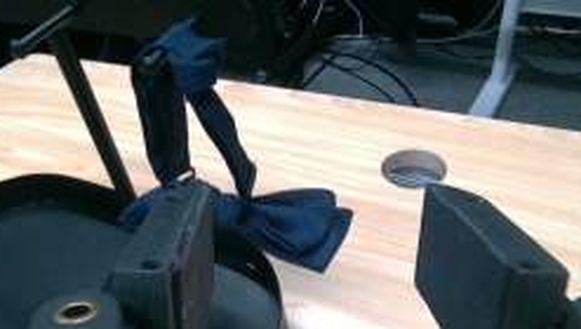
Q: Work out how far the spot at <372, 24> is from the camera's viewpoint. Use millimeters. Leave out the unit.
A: 1973
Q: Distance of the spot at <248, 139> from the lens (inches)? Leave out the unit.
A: 18.3
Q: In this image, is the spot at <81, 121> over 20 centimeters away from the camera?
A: yes
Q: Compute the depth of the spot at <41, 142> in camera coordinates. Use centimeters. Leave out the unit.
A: 50.7
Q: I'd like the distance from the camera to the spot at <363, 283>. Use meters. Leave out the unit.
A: 0.321
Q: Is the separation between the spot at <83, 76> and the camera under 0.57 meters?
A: yes
